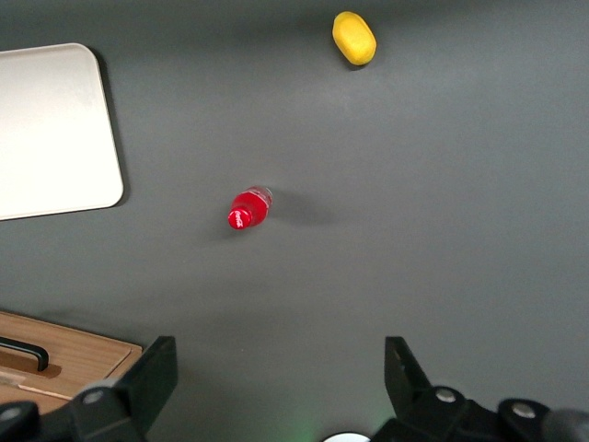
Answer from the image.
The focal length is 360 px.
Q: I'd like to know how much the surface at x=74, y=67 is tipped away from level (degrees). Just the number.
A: 0
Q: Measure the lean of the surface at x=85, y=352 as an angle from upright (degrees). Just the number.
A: 2
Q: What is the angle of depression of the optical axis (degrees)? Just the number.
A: 79
